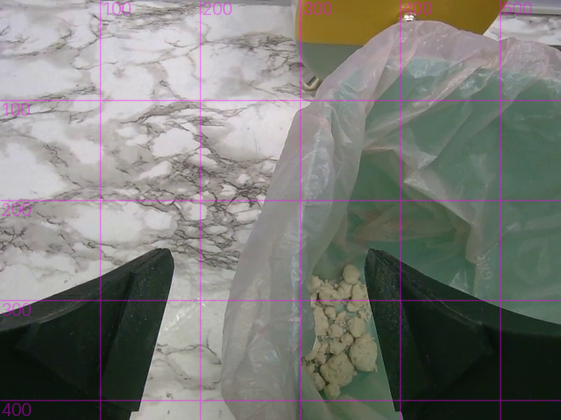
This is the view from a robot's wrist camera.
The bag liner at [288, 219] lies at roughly 5.3 inches from the camera.
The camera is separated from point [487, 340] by 2.5 inches.
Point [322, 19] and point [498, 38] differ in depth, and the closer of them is point [322, 19].
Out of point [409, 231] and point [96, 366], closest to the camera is point [96, 366].
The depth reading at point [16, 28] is 18.1 inches.
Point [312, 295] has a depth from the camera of 14.2 inches.
